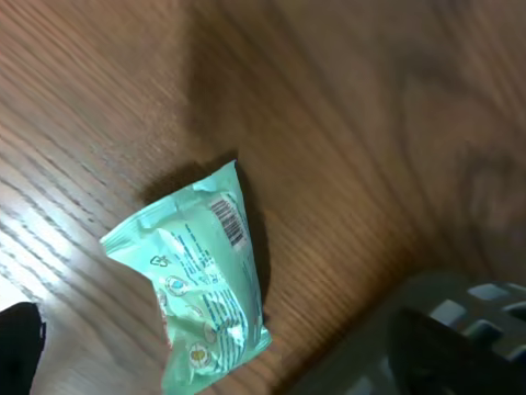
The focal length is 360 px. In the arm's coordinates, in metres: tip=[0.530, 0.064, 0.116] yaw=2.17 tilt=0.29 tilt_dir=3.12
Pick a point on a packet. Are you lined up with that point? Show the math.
Packet: at (181, 241)
Going straight down, the gripper lands at: (182, 228)
Error right in the image ≈ -0.001 m
Error up in the image ≈ -0.007 m
Image right, in the arm's axes = (cos(yaw), sin(yaw)) = (cos(2.17), sin(2.17)) = (-0.564, 0.826)
Image up, in the arm's axes = (-sin(yaw), cos(yaw)) = (-0.826, -0.564)
Move = error right × image right + error up × image up = -0.001 × (-0.564, 0.826) + (-0.007) × (-0.826, -0.564) = (0.006, 0.003) m
New position = tip + move = (0.530, 0.064) + (0.006, 0.003) = (0.536, 0.067) m
Distance to move = √(0.006² + 0.003²) = 0.007 m
Lined up (within 0.02 m)? 0.007 < 0.02, so yes
